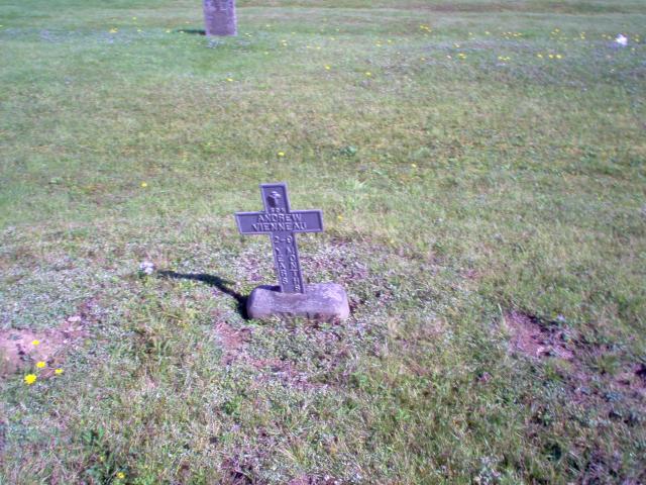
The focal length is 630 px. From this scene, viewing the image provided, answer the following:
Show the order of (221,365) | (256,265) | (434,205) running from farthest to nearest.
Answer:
(434,205)
(256,265)
(221,365)

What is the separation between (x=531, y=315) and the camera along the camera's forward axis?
4184 mm

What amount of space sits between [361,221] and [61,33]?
10.2 metres

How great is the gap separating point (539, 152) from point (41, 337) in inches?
238

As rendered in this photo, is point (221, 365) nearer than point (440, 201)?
Yes

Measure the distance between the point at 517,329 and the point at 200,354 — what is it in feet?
6.61

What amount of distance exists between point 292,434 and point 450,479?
2.66 feet

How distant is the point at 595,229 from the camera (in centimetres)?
557

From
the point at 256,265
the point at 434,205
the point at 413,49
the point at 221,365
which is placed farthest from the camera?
the point at 413,49

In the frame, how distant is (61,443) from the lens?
3.12 metres

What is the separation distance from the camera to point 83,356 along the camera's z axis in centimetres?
374

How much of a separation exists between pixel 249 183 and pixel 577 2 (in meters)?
14.5

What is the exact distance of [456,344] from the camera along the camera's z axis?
3873mm

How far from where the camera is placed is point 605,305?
4.25 meters

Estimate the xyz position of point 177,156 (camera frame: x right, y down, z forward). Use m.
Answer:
(-1.77, -1.05, 7.58)

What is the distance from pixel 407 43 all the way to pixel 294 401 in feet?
33.4

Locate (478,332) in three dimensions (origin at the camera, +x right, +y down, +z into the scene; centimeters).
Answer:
(99, 57, 398)

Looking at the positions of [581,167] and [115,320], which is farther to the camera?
[581,167]

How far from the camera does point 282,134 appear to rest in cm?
806

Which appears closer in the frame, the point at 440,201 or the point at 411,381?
the point at 411,381

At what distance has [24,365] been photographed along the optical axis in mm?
3672

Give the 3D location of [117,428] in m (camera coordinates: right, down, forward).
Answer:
(-1.05, 0.95, 3.19)

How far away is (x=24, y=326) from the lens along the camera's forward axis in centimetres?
399
